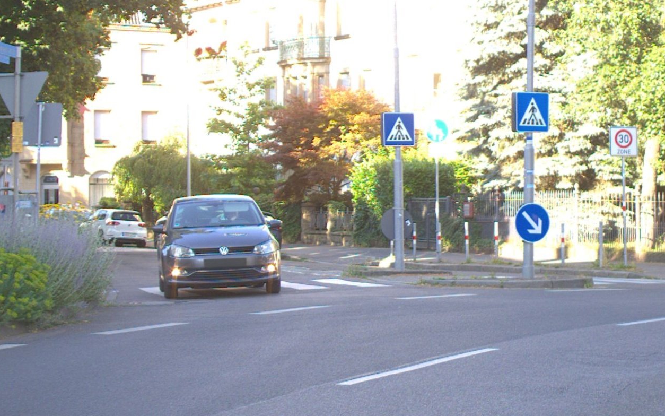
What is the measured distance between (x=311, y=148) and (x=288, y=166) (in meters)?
10.7

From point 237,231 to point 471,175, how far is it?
29.9 m

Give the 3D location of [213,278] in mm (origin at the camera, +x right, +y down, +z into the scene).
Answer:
(-1644, 974, 25243)

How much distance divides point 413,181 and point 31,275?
35982mm

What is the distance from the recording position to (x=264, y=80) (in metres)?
73.6

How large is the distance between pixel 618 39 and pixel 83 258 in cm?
2203

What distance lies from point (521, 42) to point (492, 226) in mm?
5022

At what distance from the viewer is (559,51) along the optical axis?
41.5m

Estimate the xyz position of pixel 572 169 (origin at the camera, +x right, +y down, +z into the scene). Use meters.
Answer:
(6.14, -0.99, 46.42)

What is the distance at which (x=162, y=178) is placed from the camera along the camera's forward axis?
7696 cm

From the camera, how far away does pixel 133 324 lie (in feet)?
63.0

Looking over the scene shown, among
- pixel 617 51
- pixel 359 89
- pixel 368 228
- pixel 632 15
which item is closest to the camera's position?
pixel 632 15

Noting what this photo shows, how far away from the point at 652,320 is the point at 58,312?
621 centimetres

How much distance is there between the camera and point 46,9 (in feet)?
126

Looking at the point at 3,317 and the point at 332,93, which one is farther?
the point at 332,93

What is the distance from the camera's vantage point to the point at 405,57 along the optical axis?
234 ft

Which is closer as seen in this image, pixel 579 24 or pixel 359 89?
pixel 579 24

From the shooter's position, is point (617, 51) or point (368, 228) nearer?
point (617, 51)

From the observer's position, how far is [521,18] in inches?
1847

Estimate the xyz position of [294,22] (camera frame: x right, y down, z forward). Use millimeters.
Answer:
(-1654, -8020, 79220)

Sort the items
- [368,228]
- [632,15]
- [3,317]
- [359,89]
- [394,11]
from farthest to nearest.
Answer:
[394,11], [359,89], [368,228], [632,15], [3,317]

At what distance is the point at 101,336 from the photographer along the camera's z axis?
1784 centimetres

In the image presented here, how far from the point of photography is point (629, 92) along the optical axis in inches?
1569
